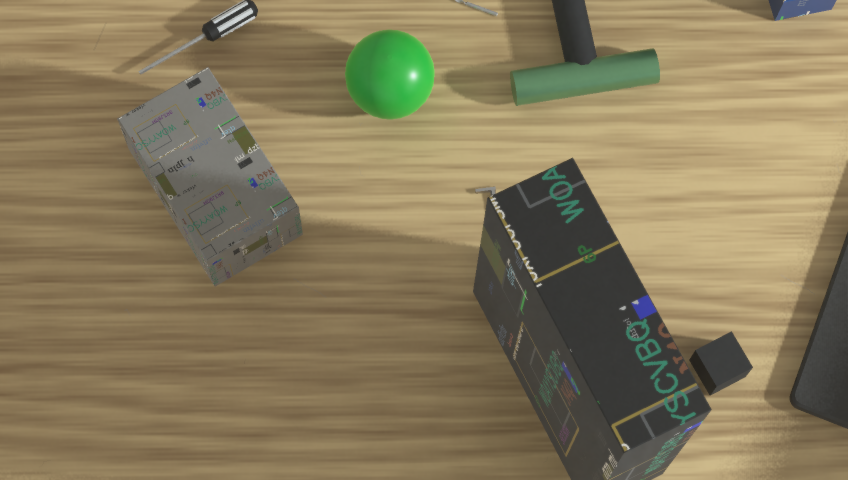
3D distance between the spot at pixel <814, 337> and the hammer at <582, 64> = 1 foot.
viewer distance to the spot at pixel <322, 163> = 5 feet.
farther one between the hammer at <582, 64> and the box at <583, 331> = The hammer.
